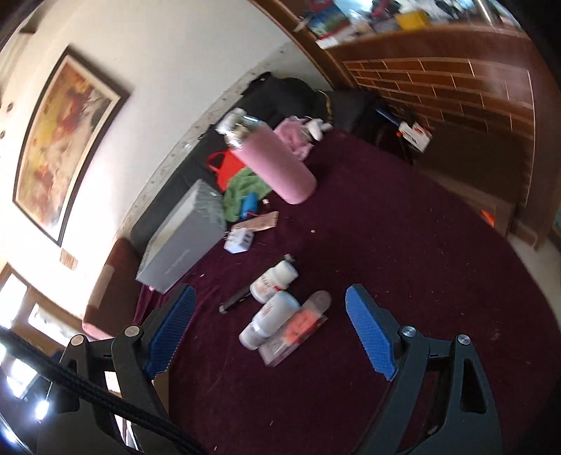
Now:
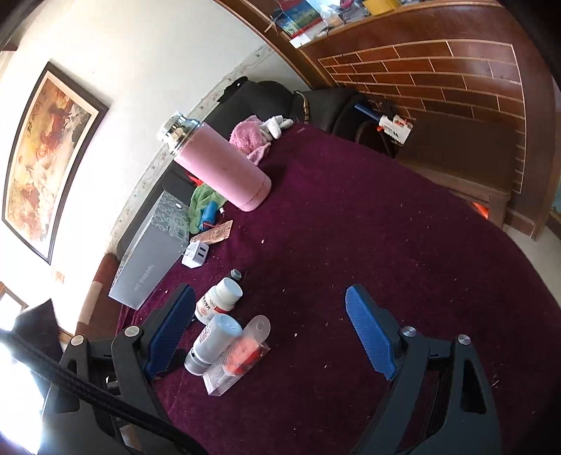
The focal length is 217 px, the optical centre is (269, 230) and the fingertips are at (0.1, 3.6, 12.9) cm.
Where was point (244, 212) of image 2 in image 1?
[290, 204]
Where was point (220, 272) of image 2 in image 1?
[269, 256]
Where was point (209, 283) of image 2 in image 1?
[257, 267]
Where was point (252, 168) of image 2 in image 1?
[303, 167]
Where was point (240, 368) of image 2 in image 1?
[299, 338]
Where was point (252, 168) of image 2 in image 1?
[302, 166]
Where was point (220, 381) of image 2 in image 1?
[278, 351]
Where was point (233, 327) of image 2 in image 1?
[293, 302]
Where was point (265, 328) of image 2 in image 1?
[325, 301]
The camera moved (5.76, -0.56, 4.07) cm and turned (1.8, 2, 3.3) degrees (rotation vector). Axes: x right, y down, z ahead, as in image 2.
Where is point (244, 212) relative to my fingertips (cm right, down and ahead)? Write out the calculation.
Match in image 1: (290, 204)
Lens distortion: small
Without the rotation = (290, 204) rotated by (-1.8, -2, -3.3) degrees = (281, 210)
Shift in x = 281 − 244 = 37 px
Pixels from centre = 281 − 269 = 12 px
Depth = (focal length × move right − pixels from centre × move ahead) / shift = (217 × 5.76 − 12 × 4.07) / 37 = (1249.92 − 48.84) / 37 = 1201.08 / 37 = 32.5 cm
Right of the camera = (x − centre x) × depth / focal length = (244 − 269) × 32.5 / 217 = -3.7 cm
Down from the camera = (y − centre y) × depth / focal length = (212 − 230) × 32.5 / 217 = -2.7 cm
Offset = (right, down, depth) − fingertips = (-3.7, -2.7, 32.5) − (0.1, 3.6, 12.9) = (-3.8, -6.3, 19.6) cm
Between the fingers? no
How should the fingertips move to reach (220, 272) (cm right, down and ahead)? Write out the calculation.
Match in image 1: (269, 256)
Lens distortion: small
Without the rotation = (269, 256) rotated by (-1.8, -2, -3.3) degrees = (263, 263)
Shift in x = 263 − 220 = 43 px
Pixels from centre = 263 − 269 = -6 px
Depth = (focal length × move right − pixels from centre × move ahead) / shift = (217 × 5.76 − (-6) × 4.07) / 43 = (1249.92 − (-24.42)) / 43 = 1274.34 / 43 = 29.6 cm
Right of the camera ≈ -6.8 cm
Down from the camera ≈ 5.8 cm
Offset = (right, down, depth) − fingertips = (-6.8, 5.8, 29.6) − (0.1, 3.6, 12.9) = (-6.9, 2.2, 16.7) cm
Between the fingers? no
